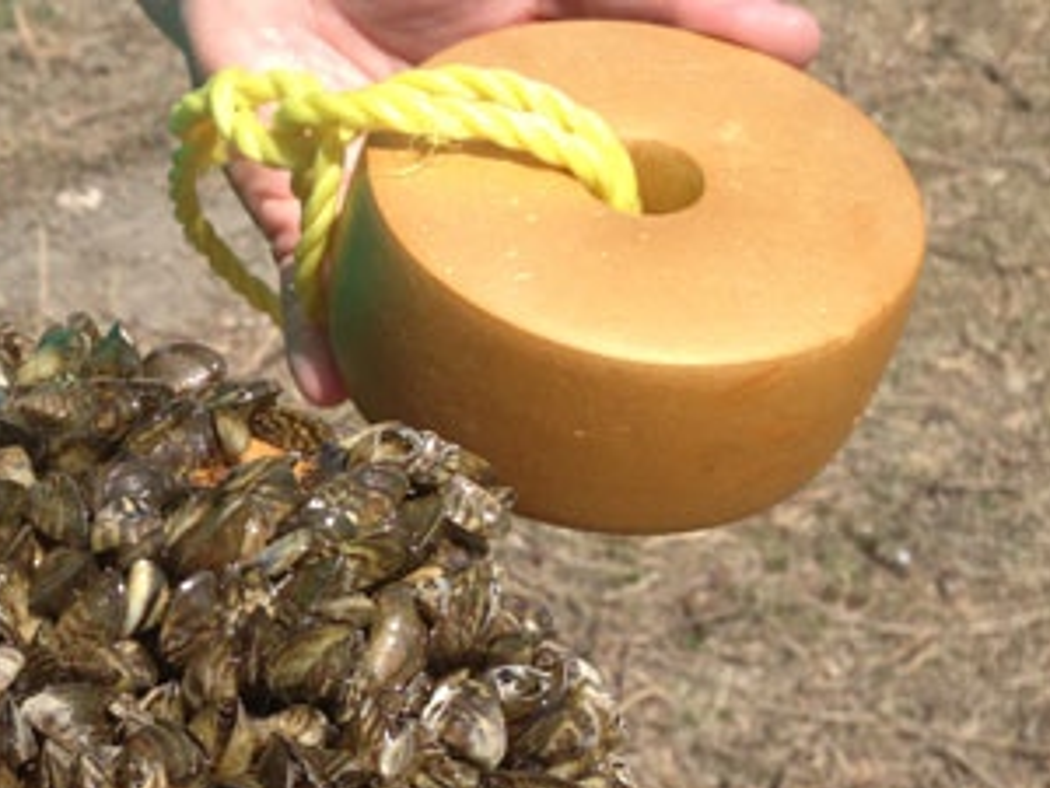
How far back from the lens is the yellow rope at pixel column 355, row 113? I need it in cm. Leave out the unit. 73.1
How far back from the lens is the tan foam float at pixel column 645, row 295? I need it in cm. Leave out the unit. 70.3
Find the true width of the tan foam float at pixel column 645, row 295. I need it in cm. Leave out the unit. 12.6
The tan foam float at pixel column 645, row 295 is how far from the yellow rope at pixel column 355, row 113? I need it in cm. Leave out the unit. 7.7
